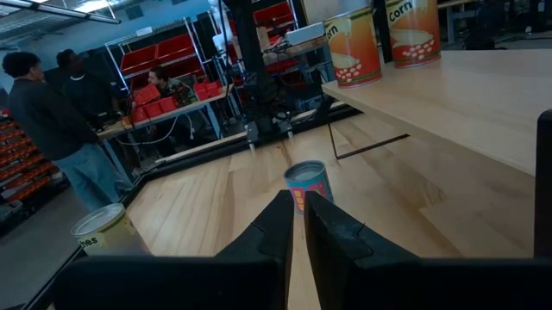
The point at [494, 55] is how far from the camera?
A. 36 centimetres B. 56 centimetres C. 23 centimetres D. 88 centimetres
A
In this picture, how far from the camera is the point at [308, 35]?
A. 472 centimetres B. 262 centimetres C. 146 centimetres
B
How far do you reckon the point at [81, 151] is from the point at [185, 211]?
A. 74 centimetres B. 191 centimetres C. 118 centimetres D. 46 centimetres
B
Next, the distance between the point at [27, 152] and the point at [227, 229].
A. 928 centimetres B. 115 centimetres C. 463 centimetres D. 231 centimetres
C
What is the direct line distance between the point at [308, 35] and the point at [133, 150]?
A. 502 centimetres B. 238 centimetres C. 1059 centimetres
B
